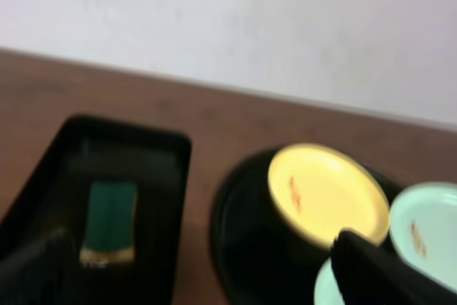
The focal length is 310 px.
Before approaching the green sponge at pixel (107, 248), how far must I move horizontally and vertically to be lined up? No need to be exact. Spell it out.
ten centimetres to the left and eighteen centimetres down
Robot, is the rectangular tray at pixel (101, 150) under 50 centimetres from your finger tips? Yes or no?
yes
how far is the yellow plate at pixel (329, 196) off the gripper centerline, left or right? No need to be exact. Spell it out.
nineteen centimetres to the right
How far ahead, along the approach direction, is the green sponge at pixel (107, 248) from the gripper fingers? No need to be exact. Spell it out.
seventeen centimetres
